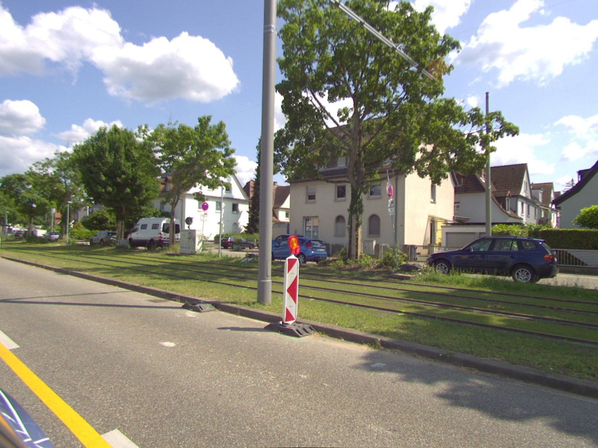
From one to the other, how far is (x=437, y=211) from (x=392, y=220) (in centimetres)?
629

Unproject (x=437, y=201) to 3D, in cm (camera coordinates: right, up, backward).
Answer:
(1212, 190, -3235)

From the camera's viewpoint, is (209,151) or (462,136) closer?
(462,136)

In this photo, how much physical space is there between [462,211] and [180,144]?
3014 cm

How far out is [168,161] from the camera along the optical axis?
3090 centimetres

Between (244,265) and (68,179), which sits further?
(68,179)

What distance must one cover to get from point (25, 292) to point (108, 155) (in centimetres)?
2548

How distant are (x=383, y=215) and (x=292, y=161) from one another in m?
11.5

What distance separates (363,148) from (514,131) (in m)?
6.61

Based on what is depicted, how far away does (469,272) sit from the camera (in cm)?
1230

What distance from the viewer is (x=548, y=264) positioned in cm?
1227

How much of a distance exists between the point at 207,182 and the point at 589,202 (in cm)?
2517

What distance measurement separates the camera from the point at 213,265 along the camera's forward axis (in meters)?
19.2

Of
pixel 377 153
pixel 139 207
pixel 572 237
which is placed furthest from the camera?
pixel 139 207

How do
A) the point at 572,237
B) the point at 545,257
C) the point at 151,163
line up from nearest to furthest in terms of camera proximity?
the point at 545,257 → the point at 572,237 → the point at 151,163

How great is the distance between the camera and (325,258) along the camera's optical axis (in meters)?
19.8

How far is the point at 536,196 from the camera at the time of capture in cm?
5410

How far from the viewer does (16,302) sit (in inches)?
313

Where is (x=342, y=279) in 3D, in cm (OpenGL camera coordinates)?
(158, -192, -1330)

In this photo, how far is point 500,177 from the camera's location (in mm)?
44977

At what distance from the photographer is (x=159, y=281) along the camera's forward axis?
455 inches

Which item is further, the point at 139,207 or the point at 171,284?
the point at 139,207

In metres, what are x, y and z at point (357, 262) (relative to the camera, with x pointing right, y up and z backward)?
(2.72, -1.74, -17.10)
